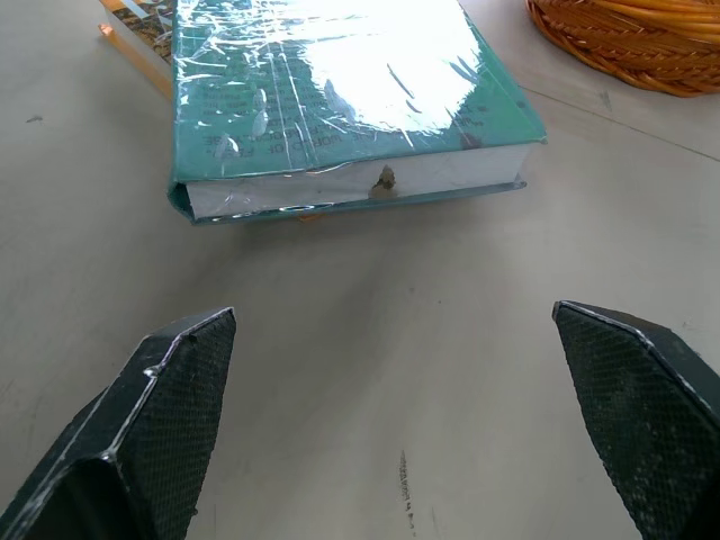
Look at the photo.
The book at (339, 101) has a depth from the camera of nineteen centimetres.
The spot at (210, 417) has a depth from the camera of eight centimetres.
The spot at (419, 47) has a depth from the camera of twenty-two centimetres.
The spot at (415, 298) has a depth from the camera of nineteen centimetres.
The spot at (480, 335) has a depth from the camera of eighteen centimetres.
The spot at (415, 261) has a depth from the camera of twenty-one centimetres.
